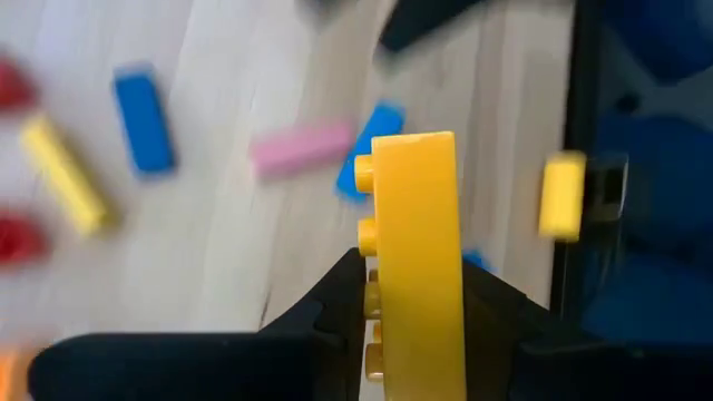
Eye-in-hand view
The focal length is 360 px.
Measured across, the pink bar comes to 30 millimeters.
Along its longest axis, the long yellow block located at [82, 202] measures 77 millimeters.
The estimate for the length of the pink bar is 73 millimeters.
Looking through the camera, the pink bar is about 261 millimeters away.
